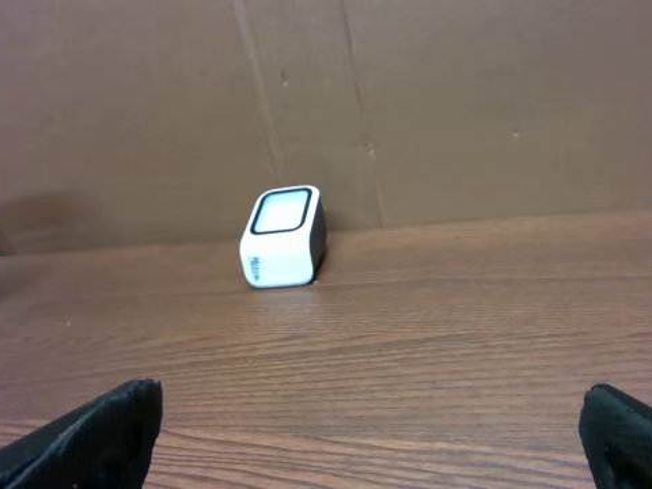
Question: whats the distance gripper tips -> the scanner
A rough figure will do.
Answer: 44 centimeters

